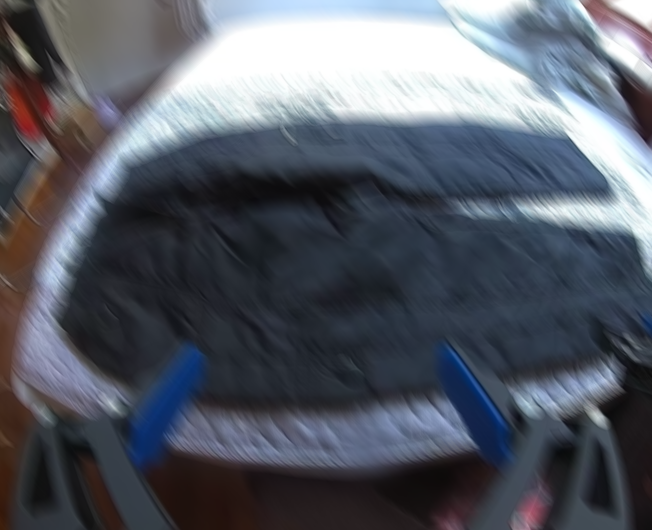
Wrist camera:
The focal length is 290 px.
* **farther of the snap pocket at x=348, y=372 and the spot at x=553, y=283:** spot at x=553, y=283
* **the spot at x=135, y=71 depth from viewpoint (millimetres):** 1517
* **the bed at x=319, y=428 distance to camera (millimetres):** 186
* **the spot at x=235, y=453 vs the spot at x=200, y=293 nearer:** spot at x=235, y=453
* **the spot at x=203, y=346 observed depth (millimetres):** 212
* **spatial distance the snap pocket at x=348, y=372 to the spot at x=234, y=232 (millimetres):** 167
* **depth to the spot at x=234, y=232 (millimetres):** 266
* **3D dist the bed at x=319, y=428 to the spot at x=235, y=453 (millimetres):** 72
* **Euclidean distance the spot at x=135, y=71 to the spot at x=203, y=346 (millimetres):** 2528
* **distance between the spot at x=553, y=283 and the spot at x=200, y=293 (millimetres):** 354
